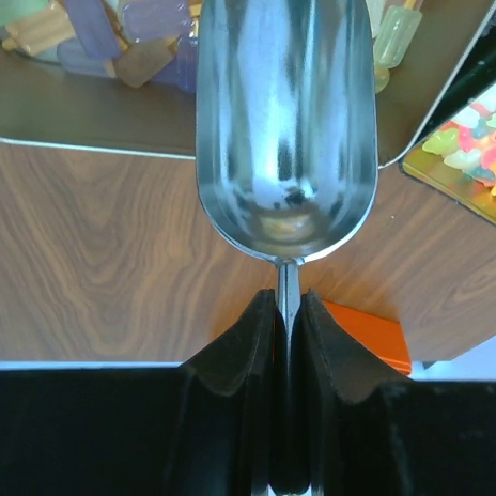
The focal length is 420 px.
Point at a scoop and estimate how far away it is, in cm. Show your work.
Position in the image: (288, 122)
Opposite edges: (201, 199), (373, 199)
Span in the image = 373 - 201 = 172 px
Actual span ≈ 5.1 cm
Depth = focal length × actual span / span in the image = 420 × 5.1 / 172 = 12.5 cm
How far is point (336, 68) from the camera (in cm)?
11.5
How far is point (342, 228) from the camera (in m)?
0.12
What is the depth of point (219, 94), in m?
0.12
